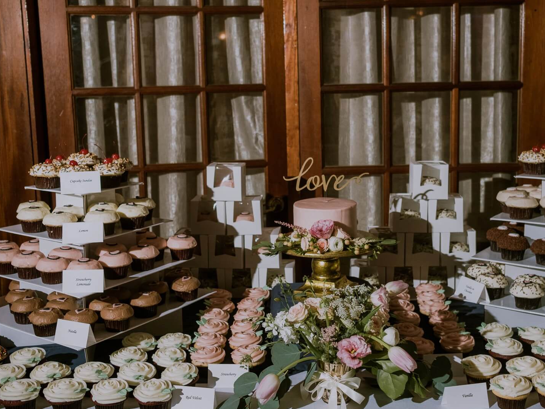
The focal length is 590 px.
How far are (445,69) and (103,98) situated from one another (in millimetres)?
1839

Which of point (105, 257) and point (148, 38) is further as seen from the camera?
point (148, 38)

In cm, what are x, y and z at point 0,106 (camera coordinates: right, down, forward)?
(-137, -50, 303)

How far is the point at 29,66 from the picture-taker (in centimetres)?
302

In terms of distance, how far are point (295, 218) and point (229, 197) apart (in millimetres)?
446

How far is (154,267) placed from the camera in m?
2.53

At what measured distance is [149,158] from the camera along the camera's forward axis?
3224mm

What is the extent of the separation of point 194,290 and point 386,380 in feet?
3.32

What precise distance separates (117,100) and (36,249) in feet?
3.32

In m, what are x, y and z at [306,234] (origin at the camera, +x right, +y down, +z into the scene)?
(0.14, 0.12, 2.39)

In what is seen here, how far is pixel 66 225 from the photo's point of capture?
7.33 feet

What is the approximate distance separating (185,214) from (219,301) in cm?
71

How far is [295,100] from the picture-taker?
3.15 metres

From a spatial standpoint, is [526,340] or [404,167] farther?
[404,167]

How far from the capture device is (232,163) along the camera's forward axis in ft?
9.50

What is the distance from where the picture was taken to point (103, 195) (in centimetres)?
248

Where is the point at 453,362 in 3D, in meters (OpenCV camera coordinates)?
(0.66, 0.57, 2.12)

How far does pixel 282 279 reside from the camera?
6.99 feet

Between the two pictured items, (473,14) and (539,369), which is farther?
(473,14)

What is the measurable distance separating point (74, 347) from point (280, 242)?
86 centimetres

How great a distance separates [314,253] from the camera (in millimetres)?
2323
